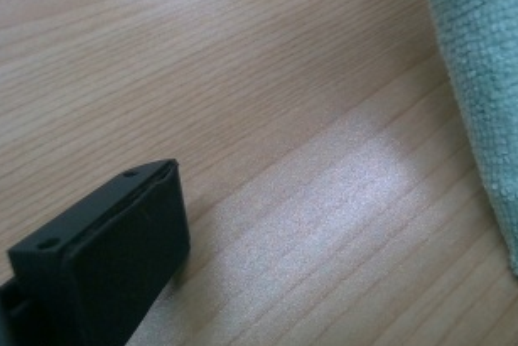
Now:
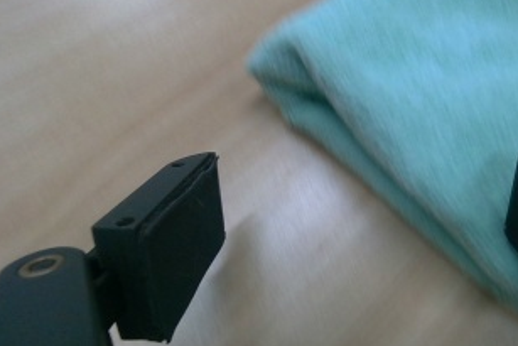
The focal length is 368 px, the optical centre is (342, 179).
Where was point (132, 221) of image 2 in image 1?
on the gripper
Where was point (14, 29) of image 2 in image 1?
[92, 47]
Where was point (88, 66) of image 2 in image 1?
[174, 100]
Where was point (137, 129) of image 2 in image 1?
[232, 189]
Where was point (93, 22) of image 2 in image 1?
[181, 43]
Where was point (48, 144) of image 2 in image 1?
hidden
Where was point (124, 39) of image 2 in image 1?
[217, 67]
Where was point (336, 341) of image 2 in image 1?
out of view
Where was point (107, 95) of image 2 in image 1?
[195, 140]
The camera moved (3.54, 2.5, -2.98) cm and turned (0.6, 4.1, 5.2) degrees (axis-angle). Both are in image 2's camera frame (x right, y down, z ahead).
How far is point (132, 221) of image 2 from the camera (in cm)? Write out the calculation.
Match in image 1: it moves with the camera, so can't triangulate
Depth ≈ 6.6 cm
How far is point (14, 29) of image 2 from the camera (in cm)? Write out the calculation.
Match in image 1: (92, 47)
Lens distortion: small
With the camera's turn undone = (92, 47) rotated by (-0.6, -4.1, -5.2) degrees = (41, 70)
Shift in y = 70 - 29 = 41 px
Pixels from centre = 70 - 179 = -109 px
Depth = (focal length · move down - pixels from centre · move ahead) / shift = (368 · 2.5 - (-109) · (-2.98)) / 41 = (920 - 324.82) / 41 = 595.18 / 41 = 14.5 cm
